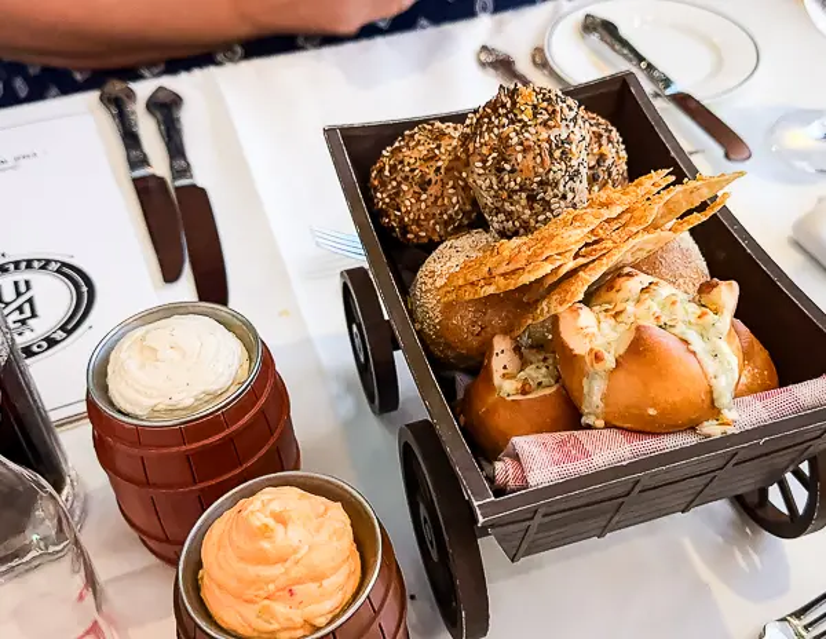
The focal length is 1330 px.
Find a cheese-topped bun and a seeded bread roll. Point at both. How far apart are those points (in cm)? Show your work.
Cheese-topped bun: at (651, 354), depth ≈ 58.2 cm
Seeded bread roll: at (527, 157), depth ≈ 63.6 cm
Difference in the image plane ≈ 10.5 cm
Depth difference = 63.6 - 58.2 = 5.4 cm
Distance = √(difference in the image plane² + depth difference²) = √(10.5² + 5.4²) = 11.8 cm
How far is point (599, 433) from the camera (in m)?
0.587
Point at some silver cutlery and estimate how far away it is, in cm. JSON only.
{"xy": [668, 87], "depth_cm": 93.6}
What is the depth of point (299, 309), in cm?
82.7
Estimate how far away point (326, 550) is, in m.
0.569
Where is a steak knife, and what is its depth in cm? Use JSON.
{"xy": [190, 203], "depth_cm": 87.8}
